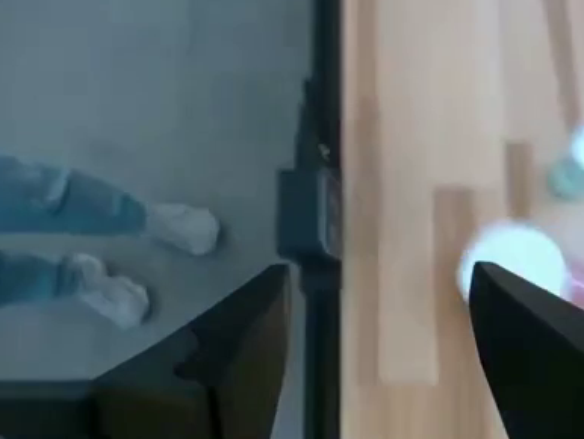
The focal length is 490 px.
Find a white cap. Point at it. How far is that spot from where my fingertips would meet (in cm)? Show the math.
Where the fingertips would meet: at (382, 285), depth: about 10.9 cm
White cap: at (509, 244), depth: about 21.5 cm
Ahead = object depth - fingertip depth = 21.5 - 10.9 = 10.6 cm
Right of the fingertips: about 6.6 cm
Down from the fingertips: about 0.1 cm
Distance = sqrt(ahead^2 + right^2 + down^2) = sqrt(10.6^2 + 6.6^2 + 0.1^2) = 12.5 cm
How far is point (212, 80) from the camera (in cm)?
127.3
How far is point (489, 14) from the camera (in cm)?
30.9
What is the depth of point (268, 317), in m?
0.084
